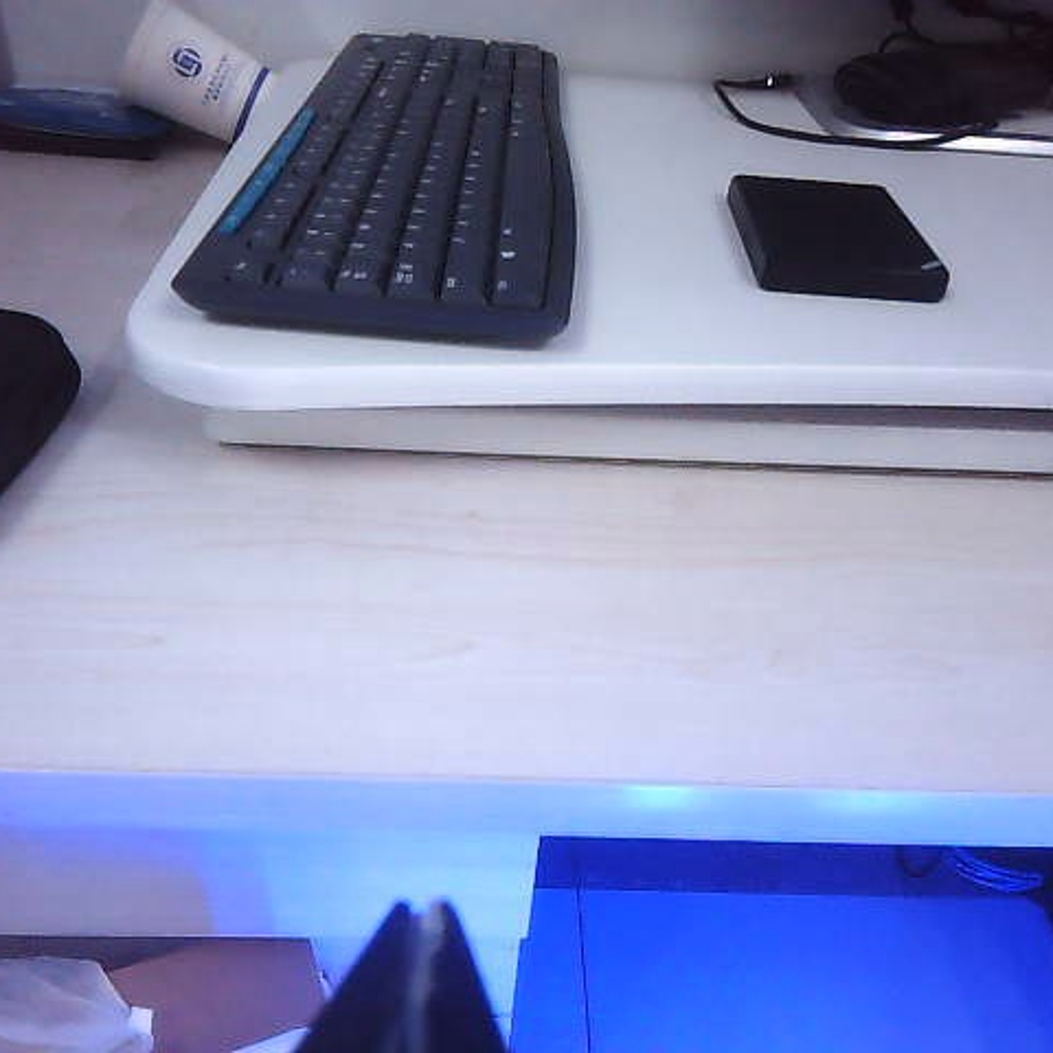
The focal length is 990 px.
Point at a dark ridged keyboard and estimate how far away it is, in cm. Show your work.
Position in the image: (404, 209)
Endpoints: (256, 171), (571, 199)
Apparent span = √((571 − 256)² + (199 − 171)²) = 316 px
True span ≈ 14.2 cm
Distance from the camera = focal length × true span ÷ apparent span = 990 × 14.2 ÷ 316 = 44.5 cm
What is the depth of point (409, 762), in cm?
28.8
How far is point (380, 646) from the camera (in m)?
0.324
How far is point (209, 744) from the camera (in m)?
0.287
